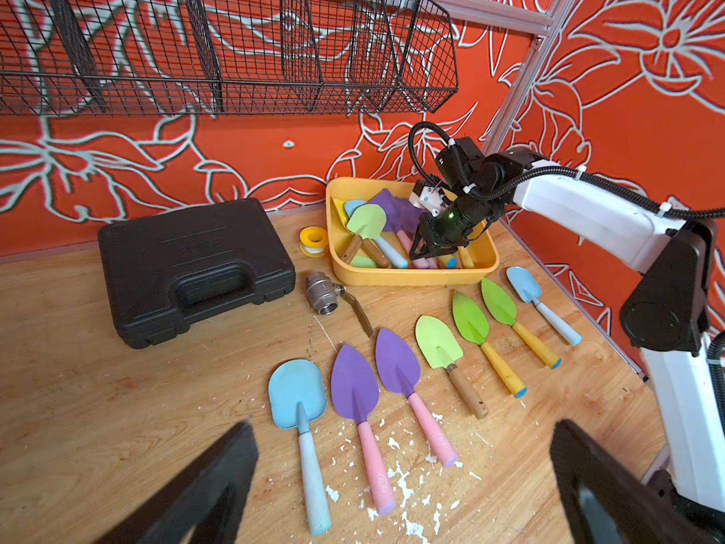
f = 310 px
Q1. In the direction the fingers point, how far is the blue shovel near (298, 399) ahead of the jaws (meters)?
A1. 0.246 meters from the fingertips.

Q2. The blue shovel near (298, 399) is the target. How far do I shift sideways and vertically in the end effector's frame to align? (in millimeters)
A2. It's 149 millimeters left and 274 millimeters down in the gripper's frame.

